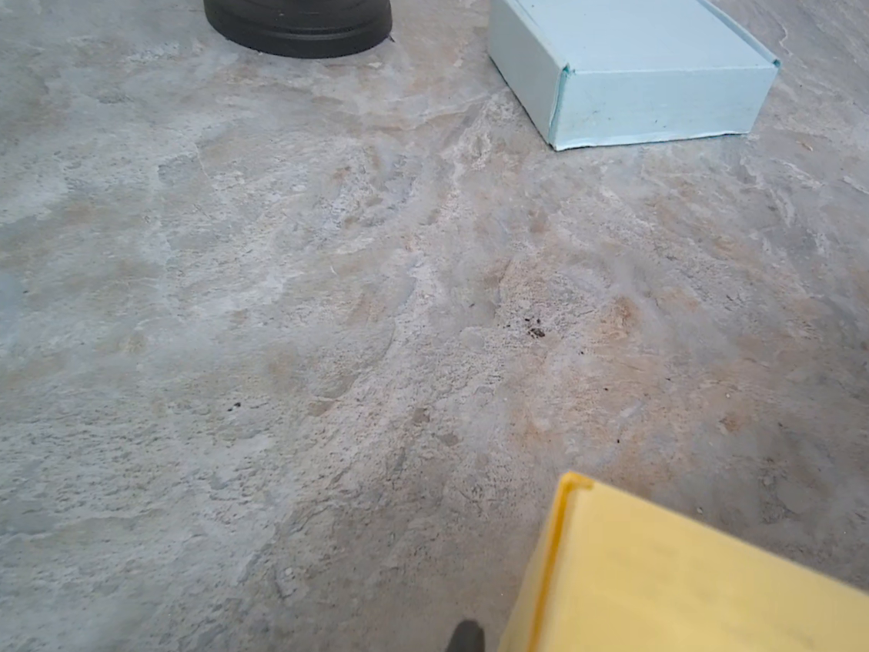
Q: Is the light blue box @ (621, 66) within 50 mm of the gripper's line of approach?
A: no
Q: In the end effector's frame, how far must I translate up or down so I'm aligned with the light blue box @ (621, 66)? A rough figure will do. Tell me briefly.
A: The gripper should go 90 mm up.
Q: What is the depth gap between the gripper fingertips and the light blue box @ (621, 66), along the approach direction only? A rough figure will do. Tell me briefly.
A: 254 mm along the approach axis.
